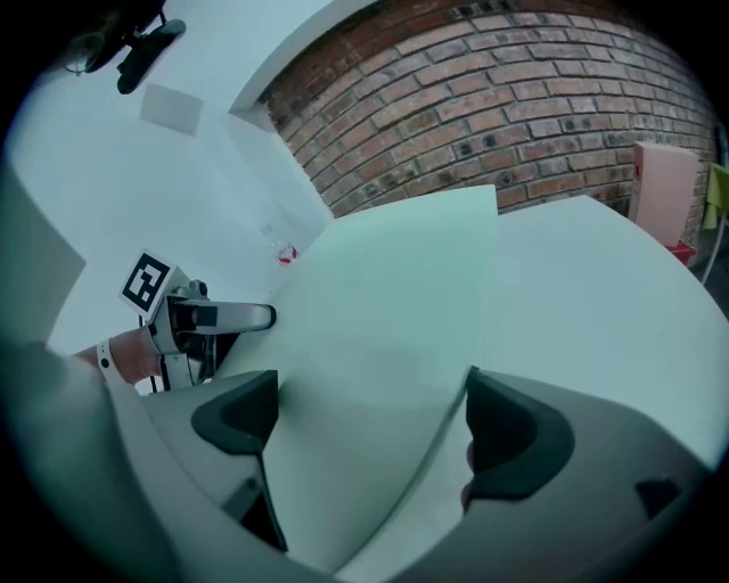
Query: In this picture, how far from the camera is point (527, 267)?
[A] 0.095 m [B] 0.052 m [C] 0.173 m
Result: [C]
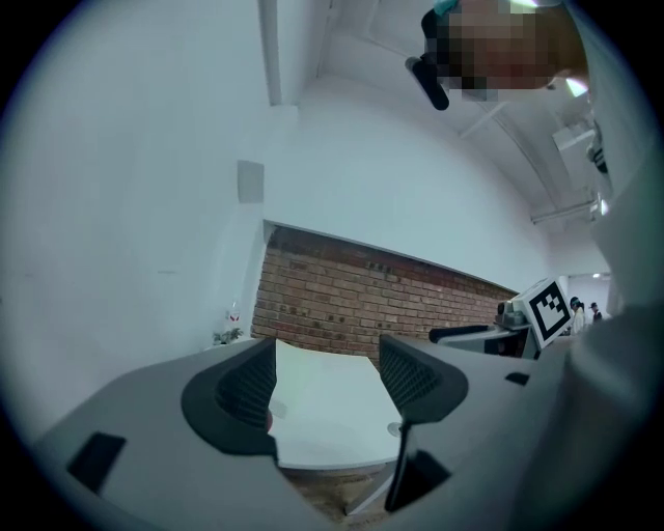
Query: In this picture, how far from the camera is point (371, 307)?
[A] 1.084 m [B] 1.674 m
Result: [A]
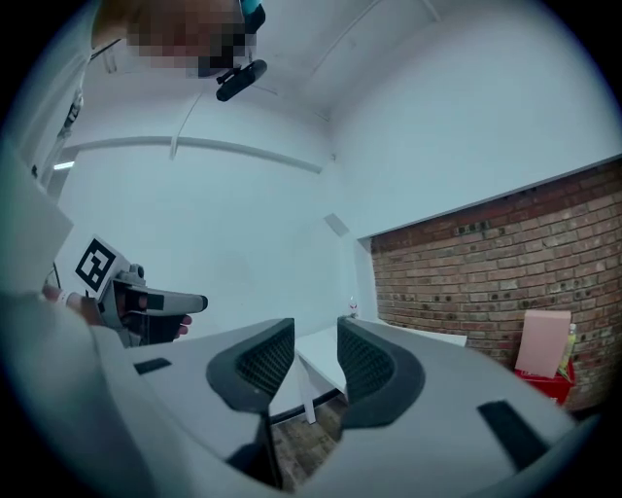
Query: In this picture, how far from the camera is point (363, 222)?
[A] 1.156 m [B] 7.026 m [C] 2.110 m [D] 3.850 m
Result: [A]
